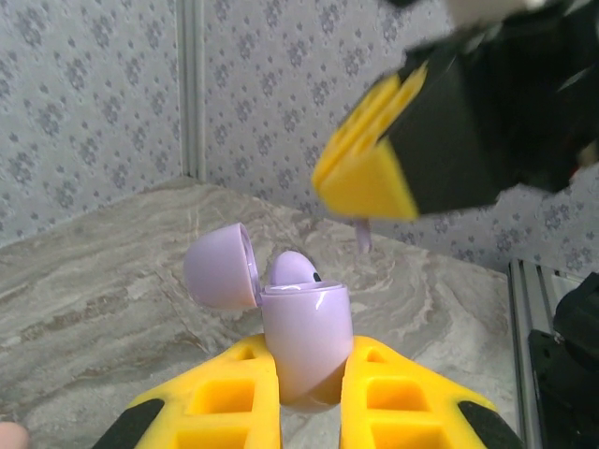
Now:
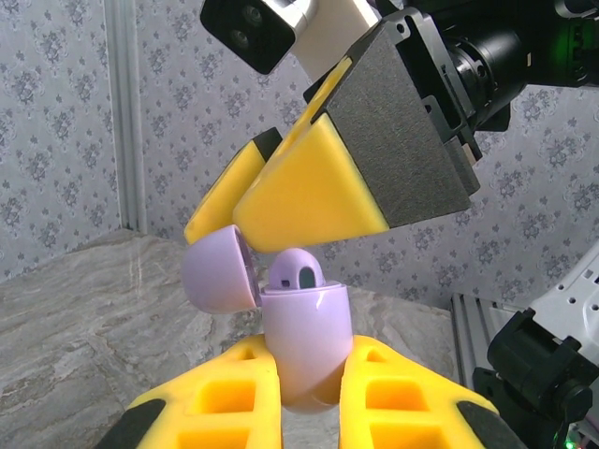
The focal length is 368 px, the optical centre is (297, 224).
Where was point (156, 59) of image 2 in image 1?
[221, 6]
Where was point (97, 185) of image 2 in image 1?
[162, 132]
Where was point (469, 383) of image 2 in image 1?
[524, 344]
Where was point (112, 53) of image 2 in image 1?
[180, 0]
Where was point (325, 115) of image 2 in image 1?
moved
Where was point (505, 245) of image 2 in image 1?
[577, 210]
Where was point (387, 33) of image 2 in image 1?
moved
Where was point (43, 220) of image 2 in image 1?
[115, 161]
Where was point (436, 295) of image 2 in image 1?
[493, 258]
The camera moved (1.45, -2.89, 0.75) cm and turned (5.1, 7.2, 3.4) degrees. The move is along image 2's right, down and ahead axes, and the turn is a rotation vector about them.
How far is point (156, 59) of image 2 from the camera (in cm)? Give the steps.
Same point in image 1: (221, 6)
Lens distortion: small
Corrected for the turn = (221, 6) rotated by (-5.1, -7.2, -3.4) degrees = (164, 47)
Disparity in y = 47 - 59 = -12 px
Pixels from centre = 47 - 224 = -177 px
Depth = (focal length × move down - pixels from centre × move ahead) / disparity = (368 × (-2.89) - (-177) × 0.75) / (-12) = (-1063.52 - (-132.75)) / (-12) = -930.77 / (-12) = 77.6 cm
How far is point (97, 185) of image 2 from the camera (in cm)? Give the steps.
Same point in image 1: (162, 132)
Lens distortion: small
Corrected for the turn = (162, 132) rotated by (-5.1, -7.2, -3.4) degrees = (105, 172)
Disparity in y = 172 - 185 = -13 px
Pixels from centre = 172 - 224 = -52 px
Depth = (focal length × move down - pixels from centre × move ahead) / disparity = (368 × (-2.89) - (-52) × 0.75) / (-13) = (-1063.52 - (-39)) / (-13) = -1024.52 / (-13) = 78.8 cm
